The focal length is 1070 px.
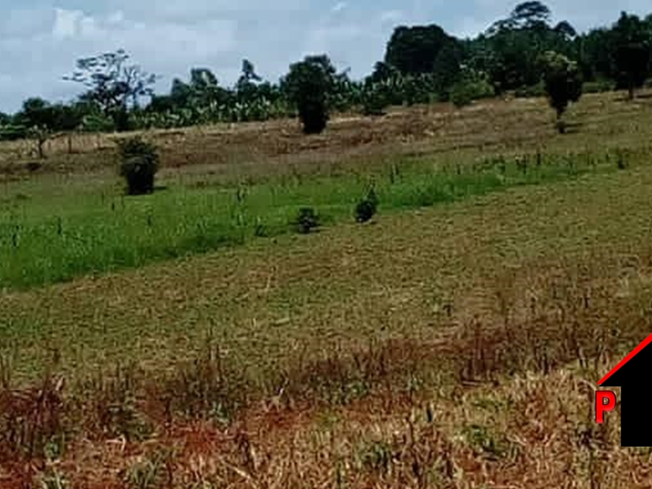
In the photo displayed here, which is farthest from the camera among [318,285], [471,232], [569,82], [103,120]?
[103,120]

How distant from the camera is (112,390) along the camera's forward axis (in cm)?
770

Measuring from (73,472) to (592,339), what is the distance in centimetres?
471

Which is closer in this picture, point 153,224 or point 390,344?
point 390,344

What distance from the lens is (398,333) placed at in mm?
11087

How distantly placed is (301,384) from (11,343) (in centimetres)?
623

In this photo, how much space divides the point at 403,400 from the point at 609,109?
4369cm

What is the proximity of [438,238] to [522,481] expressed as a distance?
13700 mm

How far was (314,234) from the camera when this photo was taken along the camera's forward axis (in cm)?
2049

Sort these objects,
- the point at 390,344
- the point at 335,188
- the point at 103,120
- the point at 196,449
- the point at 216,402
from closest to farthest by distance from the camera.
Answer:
1. the point at 196,449
2. the point at 216,402
3. the point at 390,344
4. the point at 335,188
5. the point at 103,120

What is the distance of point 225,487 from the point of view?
5053mm

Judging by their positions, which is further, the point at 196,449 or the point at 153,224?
the point at 153,224

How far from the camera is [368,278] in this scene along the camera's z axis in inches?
603

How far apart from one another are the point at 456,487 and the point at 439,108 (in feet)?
179

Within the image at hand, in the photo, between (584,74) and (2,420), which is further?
(584,74)

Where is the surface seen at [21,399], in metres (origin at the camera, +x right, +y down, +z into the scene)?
(-1.88, 0.96, 6.64)

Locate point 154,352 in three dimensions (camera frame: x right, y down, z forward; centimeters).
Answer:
(-183, 115, 1143)

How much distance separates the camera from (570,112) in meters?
47.3

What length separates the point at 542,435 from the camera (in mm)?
5539

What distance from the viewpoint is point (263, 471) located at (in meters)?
5.20

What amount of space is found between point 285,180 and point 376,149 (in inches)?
392

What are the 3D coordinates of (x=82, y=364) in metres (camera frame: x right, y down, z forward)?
(-2.47, 1.22, 10.91)

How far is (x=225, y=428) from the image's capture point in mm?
6094
